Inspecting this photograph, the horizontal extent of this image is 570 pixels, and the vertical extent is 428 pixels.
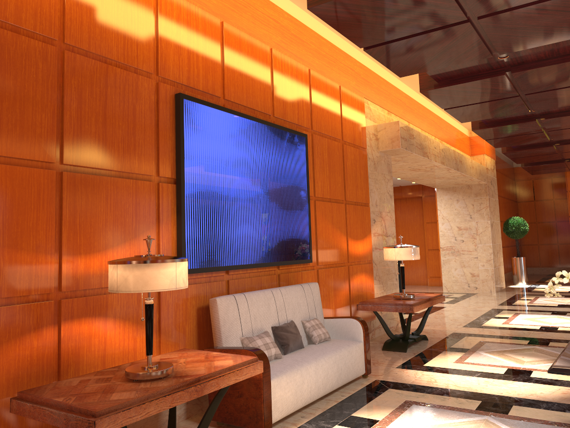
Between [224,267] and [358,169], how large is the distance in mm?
3182

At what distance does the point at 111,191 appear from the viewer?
3418 mm

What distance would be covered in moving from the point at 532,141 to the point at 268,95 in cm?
726

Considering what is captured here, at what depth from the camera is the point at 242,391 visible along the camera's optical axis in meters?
3.54

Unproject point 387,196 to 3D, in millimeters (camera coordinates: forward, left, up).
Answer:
(7773, -1610, -35)

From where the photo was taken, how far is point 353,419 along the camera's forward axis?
3.73 m

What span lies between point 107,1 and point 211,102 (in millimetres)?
1149

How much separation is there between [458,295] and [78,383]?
35.5 feet

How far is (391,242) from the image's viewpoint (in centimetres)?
774

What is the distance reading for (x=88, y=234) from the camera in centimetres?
324

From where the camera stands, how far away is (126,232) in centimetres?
349

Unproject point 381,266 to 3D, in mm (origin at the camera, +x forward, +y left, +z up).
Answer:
(7330, -1427, -1067)

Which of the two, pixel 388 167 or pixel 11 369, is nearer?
pixel 11 369

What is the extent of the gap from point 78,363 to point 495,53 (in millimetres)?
4925

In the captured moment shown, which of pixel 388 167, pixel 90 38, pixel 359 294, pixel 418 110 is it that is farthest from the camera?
pixel 418 110

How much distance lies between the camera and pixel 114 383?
2715 millimetres

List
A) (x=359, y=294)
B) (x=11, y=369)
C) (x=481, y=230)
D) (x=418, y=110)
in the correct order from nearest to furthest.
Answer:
(x=11, y=369) < (x=359, y=294) < (x=418, y=110) < (x=481, y=230)

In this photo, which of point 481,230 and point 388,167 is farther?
point 481,230

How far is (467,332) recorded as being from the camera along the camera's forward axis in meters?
7.06

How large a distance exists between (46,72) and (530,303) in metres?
9.94

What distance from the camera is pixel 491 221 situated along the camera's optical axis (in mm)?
12628

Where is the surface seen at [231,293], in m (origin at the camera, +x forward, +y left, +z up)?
(4.38, 0.48, -0.88)
